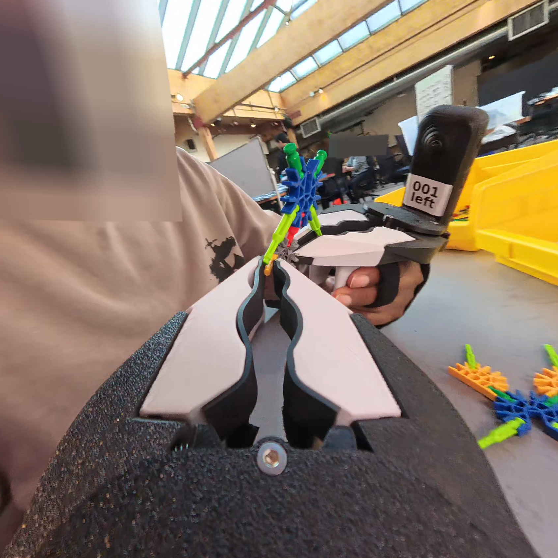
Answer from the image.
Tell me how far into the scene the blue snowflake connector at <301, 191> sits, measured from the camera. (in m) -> 0.144 metres
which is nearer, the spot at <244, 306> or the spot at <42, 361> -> The spot at <244, 306>
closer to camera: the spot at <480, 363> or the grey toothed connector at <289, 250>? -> The grey toothed connector at <289, 250>
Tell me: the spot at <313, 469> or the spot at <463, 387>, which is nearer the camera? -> The spot at <313, 469>
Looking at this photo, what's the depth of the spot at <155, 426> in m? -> 0.059 metres
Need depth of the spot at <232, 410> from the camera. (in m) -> 0.068 metres
